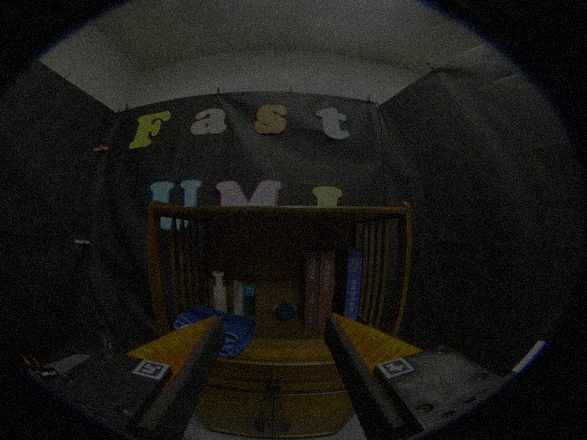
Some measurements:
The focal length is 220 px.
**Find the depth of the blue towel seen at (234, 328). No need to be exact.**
44 cm

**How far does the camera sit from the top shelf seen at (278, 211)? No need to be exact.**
41 cm

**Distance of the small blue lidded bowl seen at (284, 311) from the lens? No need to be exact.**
61 cm

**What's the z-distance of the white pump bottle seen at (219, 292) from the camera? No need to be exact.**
60 cm

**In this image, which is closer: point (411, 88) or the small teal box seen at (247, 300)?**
the small teal box seen at (247, 300)

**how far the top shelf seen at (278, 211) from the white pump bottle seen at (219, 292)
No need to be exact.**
38 cm

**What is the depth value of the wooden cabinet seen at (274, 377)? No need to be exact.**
35 cm

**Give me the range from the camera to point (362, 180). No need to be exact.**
115 cm

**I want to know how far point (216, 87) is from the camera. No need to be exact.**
118 cm

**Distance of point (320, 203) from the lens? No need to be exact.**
109 cm

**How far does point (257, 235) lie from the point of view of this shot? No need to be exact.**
73 cm

